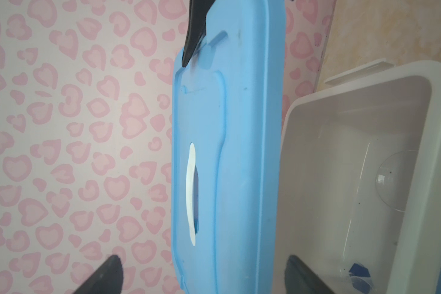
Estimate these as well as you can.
The axial distance from the jaws to the blue-based cylinder at (359, 275) is 0.164 meters.
Relative to my fingers, the blue lid at (231, 127) is on my right.
The lateral shift required before the jaws line up with the blue-based cylinder at (359, 275) is 0.289 meters to the right.
The along-axis distance from the fingertips to the blue lid at (231, 127) works out to 0.053 meters.
